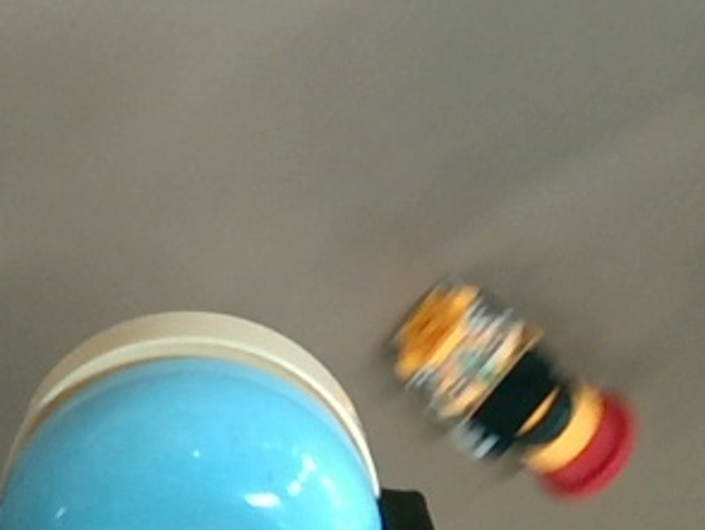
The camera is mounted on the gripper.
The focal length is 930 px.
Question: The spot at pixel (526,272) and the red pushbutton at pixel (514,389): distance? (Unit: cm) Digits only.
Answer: 4.3

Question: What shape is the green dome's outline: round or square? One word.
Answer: Blue.

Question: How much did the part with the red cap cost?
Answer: I can't tell its cost from the photo.

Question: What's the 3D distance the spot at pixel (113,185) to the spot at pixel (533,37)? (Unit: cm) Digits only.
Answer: 13.7

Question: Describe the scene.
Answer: A glossy blue dome with a cream rim fills the lower left of the view. To its right, a blurry pushbutton-like part with a red cap, a yellow collar and a black middle section lies on a plain grey-brown surface.

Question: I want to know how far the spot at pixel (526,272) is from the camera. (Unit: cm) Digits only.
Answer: 31.7

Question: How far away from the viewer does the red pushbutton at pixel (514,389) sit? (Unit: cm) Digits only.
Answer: 29.5

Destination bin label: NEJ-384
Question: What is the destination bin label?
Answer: The destination bin label is NEJ-384.

